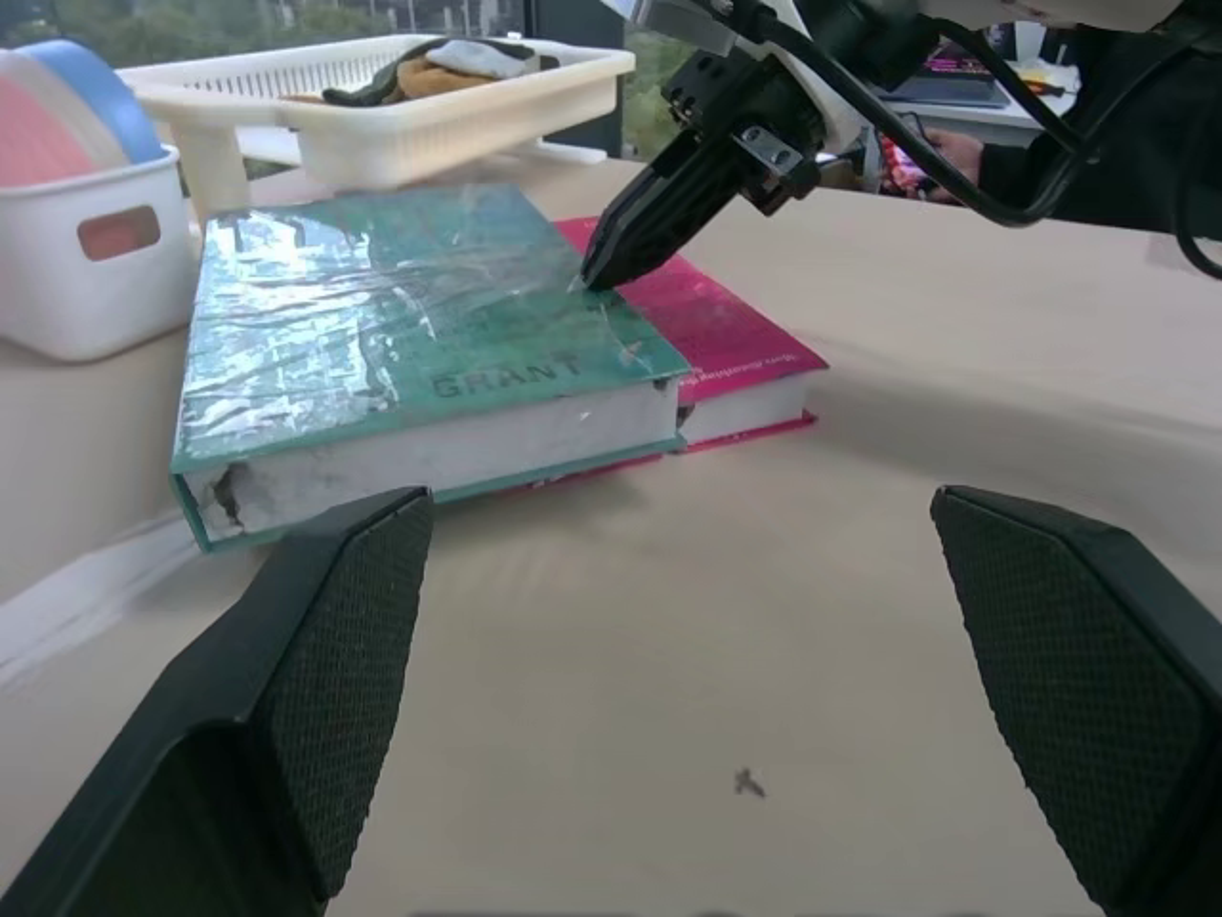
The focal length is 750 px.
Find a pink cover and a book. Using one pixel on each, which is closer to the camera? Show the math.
Pink cover: at (736, 352), depth ≈ 31.5 cm
Book: at (388, 342), depth ≈ 26.3 cm
Depths: 26.3 < 31.5
Closer to the camera: book
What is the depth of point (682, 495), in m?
0.281
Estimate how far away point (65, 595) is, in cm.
22.8
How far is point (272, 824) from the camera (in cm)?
6.1
